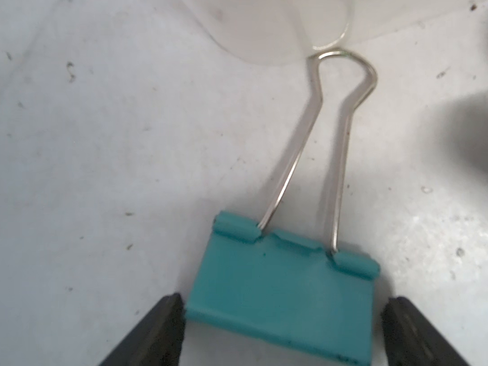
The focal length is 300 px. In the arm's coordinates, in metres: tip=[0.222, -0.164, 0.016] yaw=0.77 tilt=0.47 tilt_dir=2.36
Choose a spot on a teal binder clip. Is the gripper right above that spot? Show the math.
Teal binder clip: at (281, 289)
Where the gripper would land: (288, 313)
Gap right in the picture ≈ -0.002 m
Gap up in the picture ≈ 0.011 m
Picture right, in the arm's axes = (cos(yaw), sin(yaw)) = (cos(0.77), sin(0.77)) = (0.718, 0.696)
Picture up, in the arm's axes = (-sin(yaw), cos(yaw)) = (-0.696, 0.718)
Move = gap right * picture right + gap up * picture up = -0.002 * (0.718, 0.696) + 0.011 * (-0.696, 0.718) = (-0.009, 0.007) m
Goal = tip + move = (0.222, -0.164) + (-0.009, 0.007) = (0.213, -0.157) m
Distance to move = sqrt((-0.009)^2 + 0.007^2) = 0.011 m
Lined up (within 0.02 m)? 0.011 < 0.02, so yes
